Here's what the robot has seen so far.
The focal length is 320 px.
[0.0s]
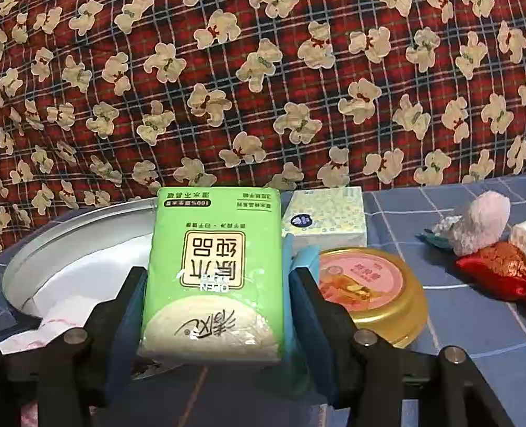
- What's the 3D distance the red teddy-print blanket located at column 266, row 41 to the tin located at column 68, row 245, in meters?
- about 0.418 metres
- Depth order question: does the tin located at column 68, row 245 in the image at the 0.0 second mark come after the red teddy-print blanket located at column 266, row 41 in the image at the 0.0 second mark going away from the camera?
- no
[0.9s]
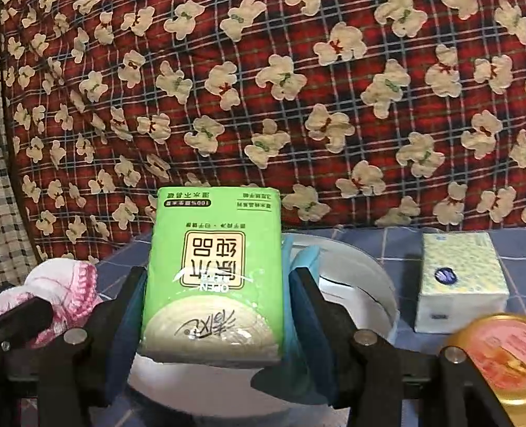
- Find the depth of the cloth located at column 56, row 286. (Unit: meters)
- about 0.160 metres
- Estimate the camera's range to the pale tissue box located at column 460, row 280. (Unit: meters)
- about 0.259 metres
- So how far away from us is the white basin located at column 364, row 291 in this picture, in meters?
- about 0.334 metres
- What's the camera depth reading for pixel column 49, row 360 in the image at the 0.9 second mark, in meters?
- about 0.060 metres
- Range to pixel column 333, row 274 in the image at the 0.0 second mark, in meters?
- about 0.237 metres
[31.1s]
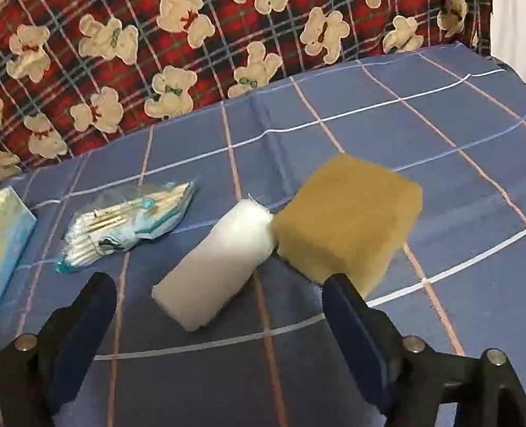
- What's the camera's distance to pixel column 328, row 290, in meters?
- about 0.115 metres
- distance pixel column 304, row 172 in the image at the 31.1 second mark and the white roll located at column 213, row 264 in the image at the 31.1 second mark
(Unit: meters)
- about 0.114 metres
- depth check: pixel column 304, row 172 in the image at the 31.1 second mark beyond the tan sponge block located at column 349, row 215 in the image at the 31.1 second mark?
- yes
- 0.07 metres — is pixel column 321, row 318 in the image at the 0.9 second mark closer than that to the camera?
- no
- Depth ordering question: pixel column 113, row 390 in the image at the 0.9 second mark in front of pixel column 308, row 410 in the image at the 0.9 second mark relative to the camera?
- yes
